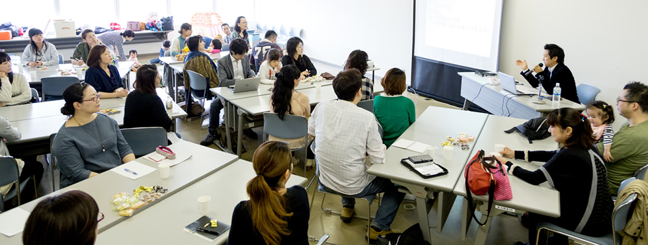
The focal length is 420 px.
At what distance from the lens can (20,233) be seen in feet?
6.67

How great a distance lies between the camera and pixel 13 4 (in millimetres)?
10305

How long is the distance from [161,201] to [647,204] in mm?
2685

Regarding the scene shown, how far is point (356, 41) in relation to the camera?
9328 mm

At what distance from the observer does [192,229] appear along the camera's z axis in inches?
83.7

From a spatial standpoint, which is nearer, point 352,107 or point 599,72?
point 352,107

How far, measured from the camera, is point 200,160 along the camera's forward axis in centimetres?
290

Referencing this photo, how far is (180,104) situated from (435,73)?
4.27 meters

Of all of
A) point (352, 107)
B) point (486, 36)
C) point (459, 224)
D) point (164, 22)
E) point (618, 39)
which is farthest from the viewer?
point (164, 22)

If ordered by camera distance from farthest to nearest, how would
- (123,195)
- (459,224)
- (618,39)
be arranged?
(618,39) → (459,224) → (123,195)

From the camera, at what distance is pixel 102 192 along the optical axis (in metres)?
2.46

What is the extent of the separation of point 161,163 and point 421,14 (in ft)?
18.5

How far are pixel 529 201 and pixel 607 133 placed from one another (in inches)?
50.5

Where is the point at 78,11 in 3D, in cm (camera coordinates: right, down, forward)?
(-652, -295, 1111)

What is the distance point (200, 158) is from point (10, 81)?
113 inches

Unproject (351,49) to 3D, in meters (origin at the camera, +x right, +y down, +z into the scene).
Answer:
(0.62, -1.67, 9.50)

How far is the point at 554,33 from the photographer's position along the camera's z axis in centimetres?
542

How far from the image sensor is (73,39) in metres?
9.84

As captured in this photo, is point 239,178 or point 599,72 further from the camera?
point 599,72

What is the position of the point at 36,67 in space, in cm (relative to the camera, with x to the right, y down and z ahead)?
(-414, -79, 601)

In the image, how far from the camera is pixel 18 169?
280cm

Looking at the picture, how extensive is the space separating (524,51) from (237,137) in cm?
410
